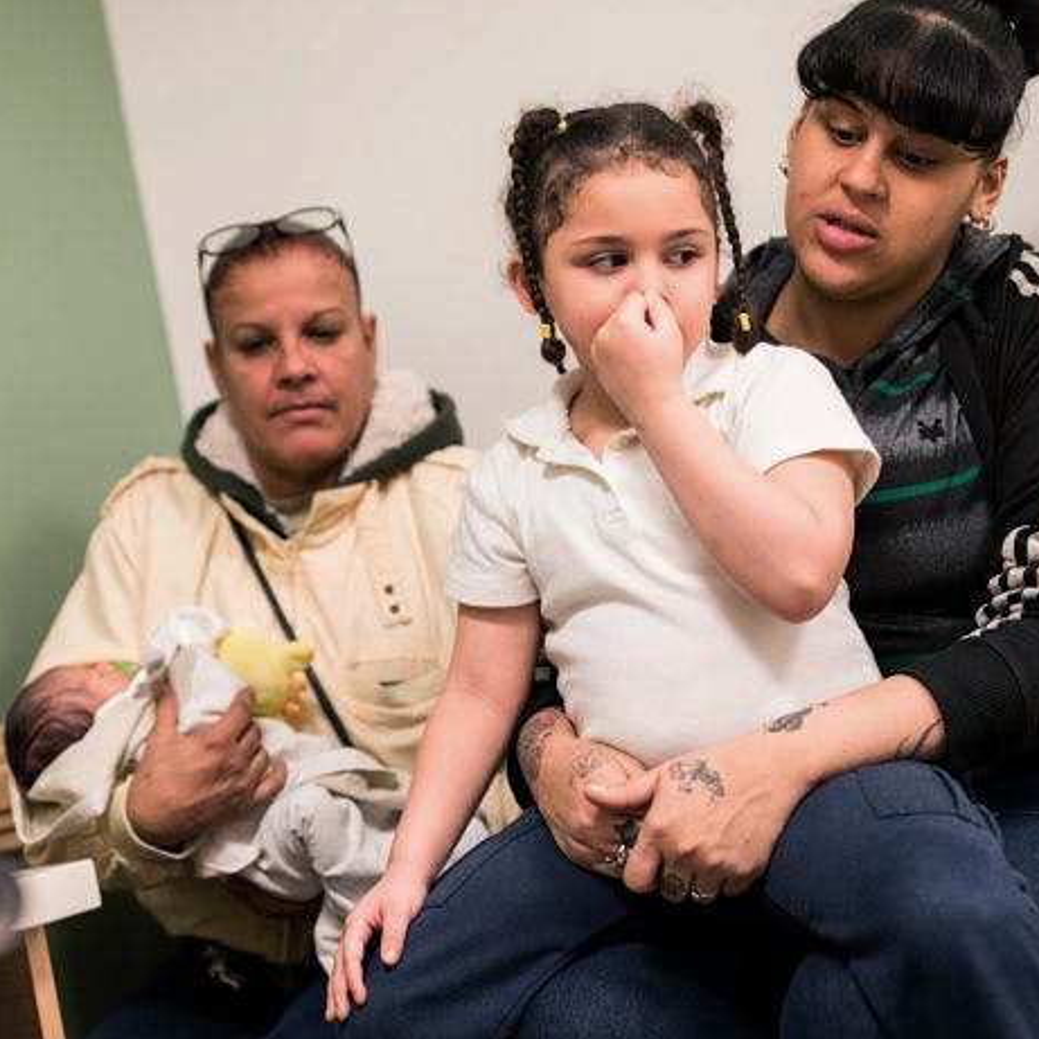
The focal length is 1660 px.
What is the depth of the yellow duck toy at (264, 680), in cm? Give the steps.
Endpoints: (216, 656), (314, 656)
Physical size ≈ 10.7 cm
Size in pixels = 314 − 216 = 98 px
Distance = focal length × physical size / size in pixels = 1660 × 10.7 / 98 = 181.2 cm
